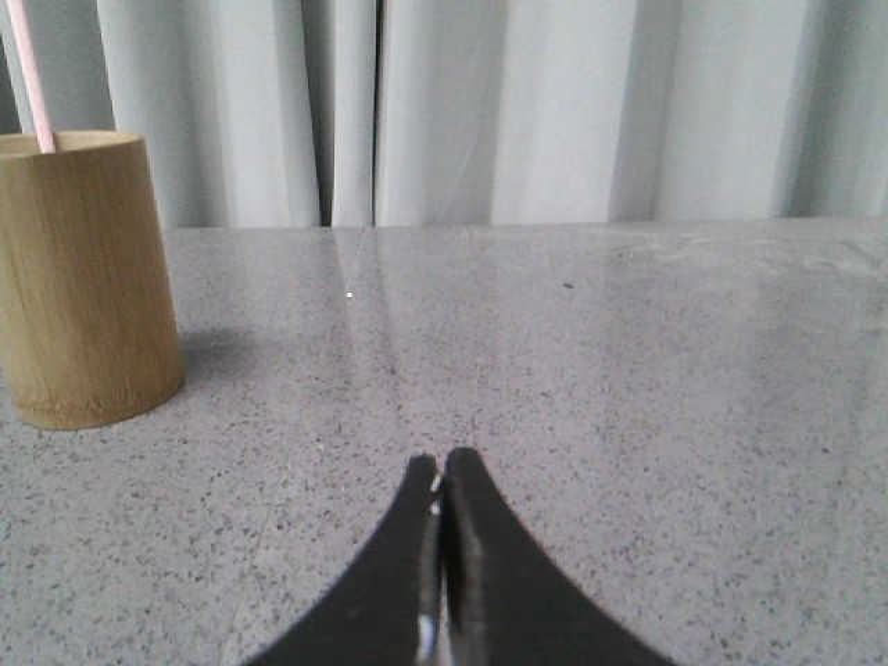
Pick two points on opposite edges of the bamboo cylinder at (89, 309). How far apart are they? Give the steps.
Actual size ≈ 14.6 cm
Endpoints: (80, 133), (95, 425)
Apparent size = √((95 − 80)² + (425 − 133)²) = 292 px
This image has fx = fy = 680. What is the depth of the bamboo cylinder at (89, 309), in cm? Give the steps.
Distance from the camera = focal length × actual size ÷ apparent size = 680 × 14.6 ÷ 292 = 34.0 cm
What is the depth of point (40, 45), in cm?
63.0
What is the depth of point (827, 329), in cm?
42.7
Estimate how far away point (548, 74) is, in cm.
64.9
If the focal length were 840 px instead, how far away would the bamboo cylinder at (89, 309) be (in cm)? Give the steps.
Distance from the camera = focal length × actual size ÷ apparent size = 840 × 14.6 ÷ 292 = 42.0 cm
